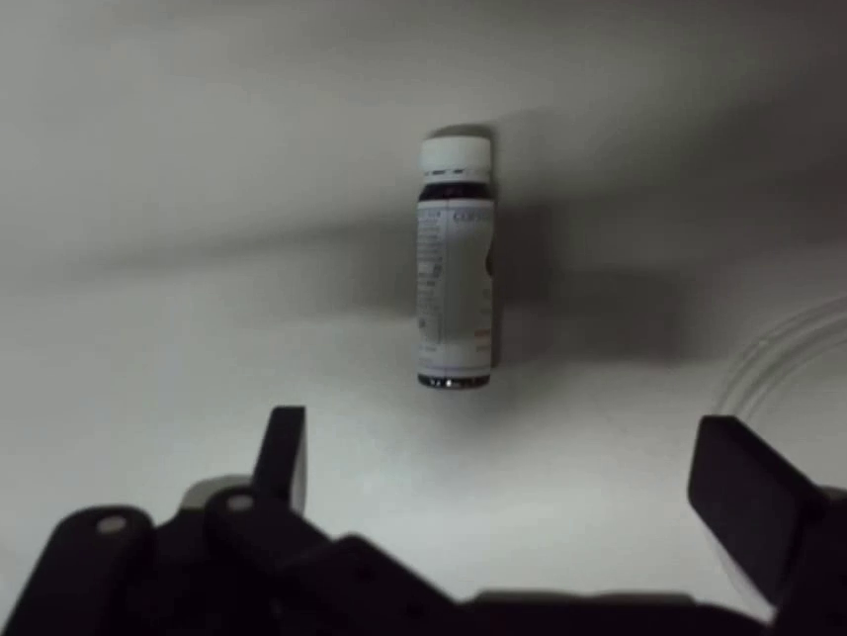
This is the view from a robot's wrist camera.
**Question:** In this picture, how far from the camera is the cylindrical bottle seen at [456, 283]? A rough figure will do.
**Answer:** 24cm

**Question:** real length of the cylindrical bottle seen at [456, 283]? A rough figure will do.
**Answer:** 9cm

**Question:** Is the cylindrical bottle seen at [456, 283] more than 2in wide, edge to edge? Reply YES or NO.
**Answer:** NO

